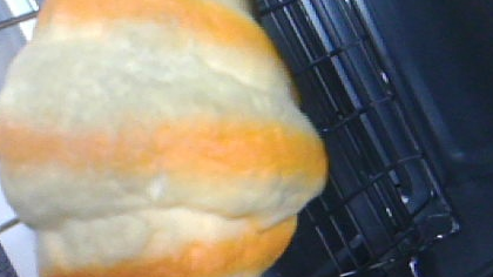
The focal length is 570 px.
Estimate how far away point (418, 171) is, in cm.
28.6
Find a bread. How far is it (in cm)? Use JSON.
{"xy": [161, 160], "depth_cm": 11.3}
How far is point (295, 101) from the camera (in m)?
0.144
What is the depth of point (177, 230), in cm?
11.7
